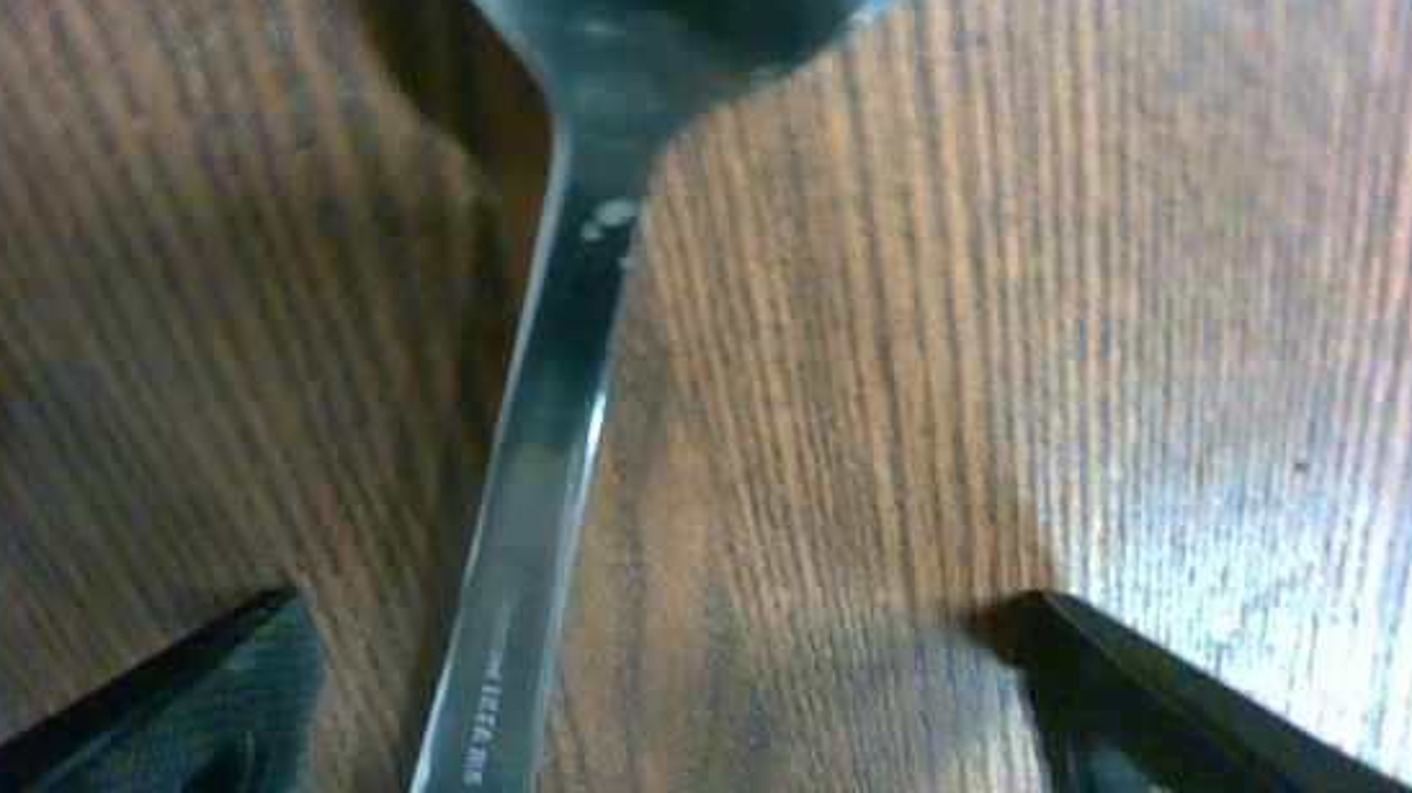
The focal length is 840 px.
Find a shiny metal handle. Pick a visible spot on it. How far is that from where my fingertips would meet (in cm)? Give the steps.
Where the fingertips would meet: pixel (658, 633), depth ~ 9.5 cm
Shiny metal handle: pixel (488, 719), depth ~ 9.8 cm
Ahead = object depth - fingertip depth = 9.8 - 9.5 = 0.3 cm
Right of the fingertips ~ -2.0 cm
Down from the fingertips ~ 1.1 cm
Total distance = sqrt(ahead**2 + right**2 + down**2) = sqrt(0.3**2 + (-2.0)**2 + 1.1**2) = 2.3 cm
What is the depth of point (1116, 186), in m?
0.075
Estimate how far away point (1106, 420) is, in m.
0.085
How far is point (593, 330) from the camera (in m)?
0.079
